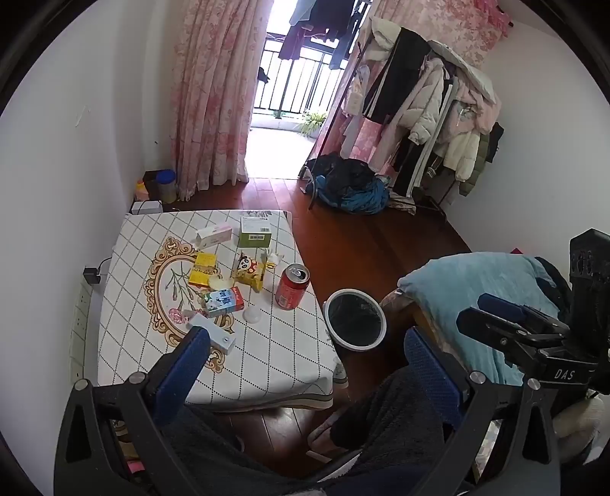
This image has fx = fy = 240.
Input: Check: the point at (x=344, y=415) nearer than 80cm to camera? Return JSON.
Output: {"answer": true}
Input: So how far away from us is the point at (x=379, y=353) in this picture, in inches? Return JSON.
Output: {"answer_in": 39.7}
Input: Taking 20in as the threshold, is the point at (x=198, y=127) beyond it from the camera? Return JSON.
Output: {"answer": true}
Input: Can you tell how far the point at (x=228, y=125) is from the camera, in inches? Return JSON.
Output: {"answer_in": 47.0}
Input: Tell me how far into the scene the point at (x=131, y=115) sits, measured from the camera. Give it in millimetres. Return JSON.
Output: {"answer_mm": 803}
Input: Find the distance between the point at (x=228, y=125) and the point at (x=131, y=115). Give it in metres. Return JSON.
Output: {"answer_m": 0.609}
